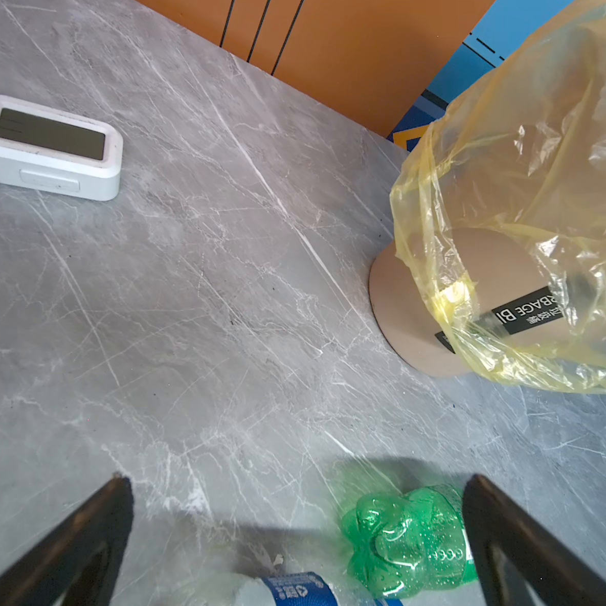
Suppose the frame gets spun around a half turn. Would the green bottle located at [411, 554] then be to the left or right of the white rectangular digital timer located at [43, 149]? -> Left
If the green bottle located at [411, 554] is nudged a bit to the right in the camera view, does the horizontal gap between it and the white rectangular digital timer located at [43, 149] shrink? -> No
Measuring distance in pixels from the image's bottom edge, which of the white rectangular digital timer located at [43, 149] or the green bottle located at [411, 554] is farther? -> The white rectangular digital timer
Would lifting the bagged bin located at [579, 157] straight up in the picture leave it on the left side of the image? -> No
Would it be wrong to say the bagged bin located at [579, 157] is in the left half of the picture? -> Yes
